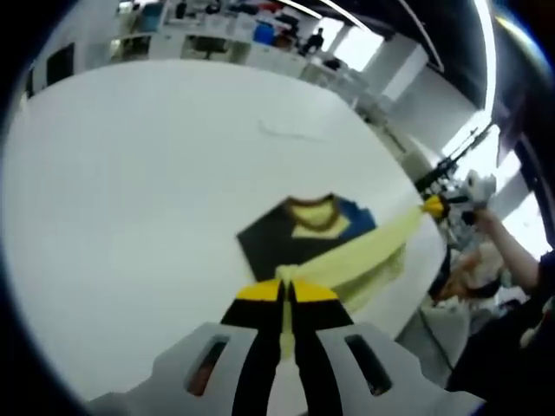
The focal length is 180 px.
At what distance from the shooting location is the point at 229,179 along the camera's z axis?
318mm

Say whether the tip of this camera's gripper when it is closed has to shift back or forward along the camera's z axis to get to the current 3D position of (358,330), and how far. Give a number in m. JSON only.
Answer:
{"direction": "back", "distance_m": 0.067}

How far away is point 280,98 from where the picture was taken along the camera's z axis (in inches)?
24.53

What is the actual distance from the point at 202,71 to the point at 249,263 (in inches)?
28.44

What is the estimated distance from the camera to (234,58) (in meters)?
1.964

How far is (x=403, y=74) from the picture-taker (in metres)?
2.740

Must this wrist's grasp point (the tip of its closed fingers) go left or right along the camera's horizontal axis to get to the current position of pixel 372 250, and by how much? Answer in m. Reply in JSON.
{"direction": "right", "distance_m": 0.111}

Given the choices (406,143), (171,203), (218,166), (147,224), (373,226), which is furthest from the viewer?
(406,143)

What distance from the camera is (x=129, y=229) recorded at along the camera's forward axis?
0.192 m

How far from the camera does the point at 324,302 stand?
0.274 ft

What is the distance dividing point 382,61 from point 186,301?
5.057 meters

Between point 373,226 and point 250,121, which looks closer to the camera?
point 373,226

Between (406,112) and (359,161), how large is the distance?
4895 millimetres

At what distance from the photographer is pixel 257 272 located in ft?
0.797

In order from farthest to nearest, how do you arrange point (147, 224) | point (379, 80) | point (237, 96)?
point (379, 80) → point (237, 96) → point (147, 224)

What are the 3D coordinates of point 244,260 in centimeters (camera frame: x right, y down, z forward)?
(-5.8, 8.1, 25.0)

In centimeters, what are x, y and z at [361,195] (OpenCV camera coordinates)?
(20.9, -2.2, 47.4)

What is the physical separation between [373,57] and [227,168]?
5.086 m

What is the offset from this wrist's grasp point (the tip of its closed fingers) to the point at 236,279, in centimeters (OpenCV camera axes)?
(-6.3, 5.3, 10.6)

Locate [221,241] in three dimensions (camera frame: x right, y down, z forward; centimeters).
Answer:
(-9.1, 5.5, 25.2)

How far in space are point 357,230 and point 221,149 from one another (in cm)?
33.4

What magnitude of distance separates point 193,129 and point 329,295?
40.4 centimetres

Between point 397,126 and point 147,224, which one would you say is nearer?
point 147,224

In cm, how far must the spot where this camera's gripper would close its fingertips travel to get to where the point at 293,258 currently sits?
15.9

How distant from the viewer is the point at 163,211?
0.762ft

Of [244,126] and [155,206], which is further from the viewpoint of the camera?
[244,126]

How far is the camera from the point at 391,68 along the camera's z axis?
2787mm
